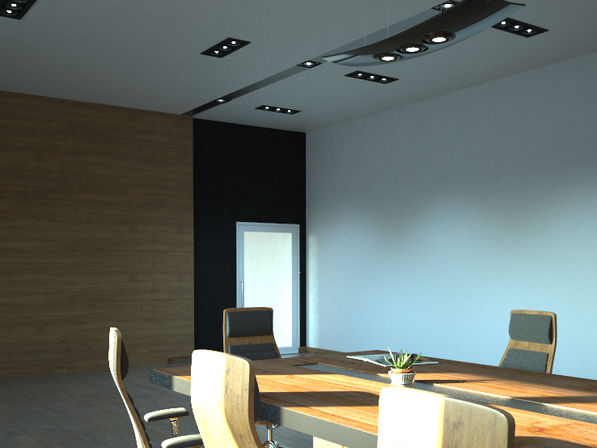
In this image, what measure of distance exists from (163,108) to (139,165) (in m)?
0.88

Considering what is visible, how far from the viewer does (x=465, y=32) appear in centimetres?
356

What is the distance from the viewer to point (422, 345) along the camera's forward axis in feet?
31.9

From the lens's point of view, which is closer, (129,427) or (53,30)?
(129,427)

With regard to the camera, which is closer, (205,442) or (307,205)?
(205,442)

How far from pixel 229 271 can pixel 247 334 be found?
20.5 ft

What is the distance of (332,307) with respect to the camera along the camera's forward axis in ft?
37.7

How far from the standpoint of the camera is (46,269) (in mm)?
9683

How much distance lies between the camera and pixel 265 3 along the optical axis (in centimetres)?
646

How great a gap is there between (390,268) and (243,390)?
8.36 meters

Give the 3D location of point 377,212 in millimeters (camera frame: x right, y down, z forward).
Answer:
(1170, -164, 10654)

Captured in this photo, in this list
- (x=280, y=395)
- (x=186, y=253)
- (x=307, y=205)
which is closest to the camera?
(x=280, y=395)

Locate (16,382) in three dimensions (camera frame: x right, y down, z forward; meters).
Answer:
(-3.51, 1.98, 8.88)

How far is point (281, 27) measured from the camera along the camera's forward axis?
706 cm

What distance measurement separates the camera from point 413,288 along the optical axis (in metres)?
9.93

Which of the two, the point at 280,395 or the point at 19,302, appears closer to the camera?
the point at 280,395

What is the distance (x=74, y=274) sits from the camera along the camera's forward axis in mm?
9877

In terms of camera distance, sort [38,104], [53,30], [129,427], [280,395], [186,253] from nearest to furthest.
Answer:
[280,395] < [129,427] < [53,30] < [38,104] < [186,253]

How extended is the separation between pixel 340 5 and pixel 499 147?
325cm

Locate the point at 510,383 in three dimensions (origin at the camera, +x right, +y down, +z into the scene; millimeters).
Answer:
(1105, 827, 3643)

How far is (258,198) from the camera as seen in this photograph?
38.4 ft

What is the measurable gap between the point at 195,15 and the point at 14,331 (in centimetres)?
505

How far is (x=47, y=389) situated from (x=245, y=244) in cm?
414
